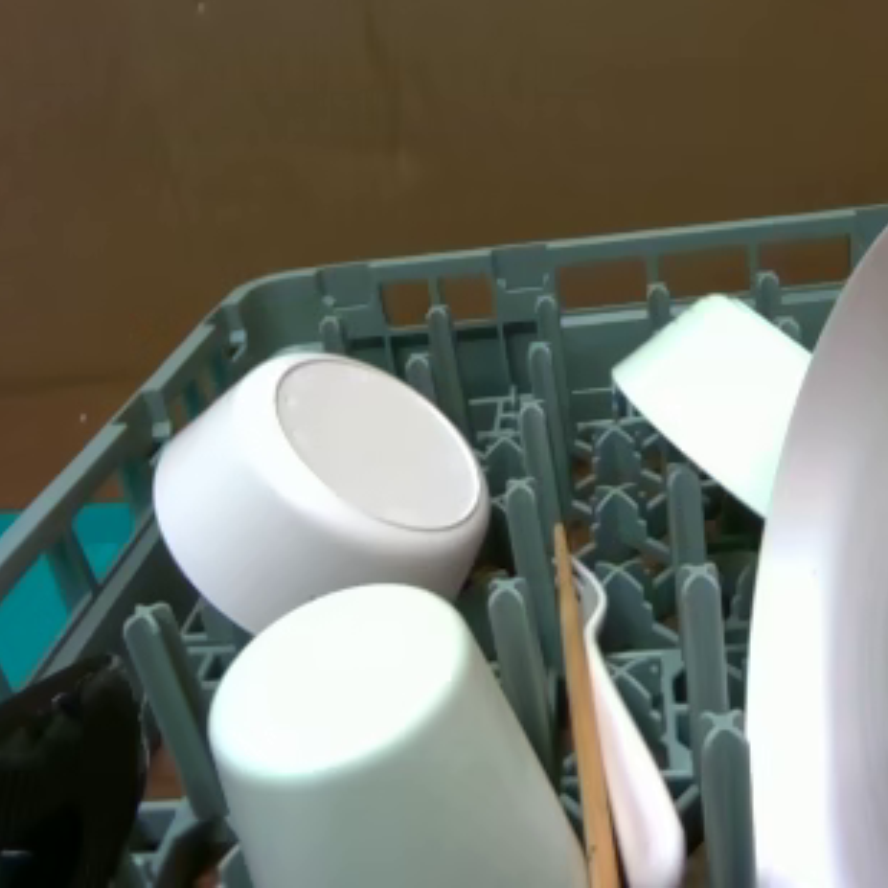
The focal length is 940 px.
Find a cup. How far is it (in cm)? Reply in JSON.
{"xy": [380, 774], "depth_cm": 17.3}
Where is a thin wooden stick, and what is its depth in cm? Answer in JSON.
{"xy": [599, 831], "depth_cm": 23.6}
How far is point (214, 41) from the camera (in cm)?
56.8
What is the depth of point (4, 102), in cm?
59.0
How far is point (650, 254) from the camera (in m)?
0.490
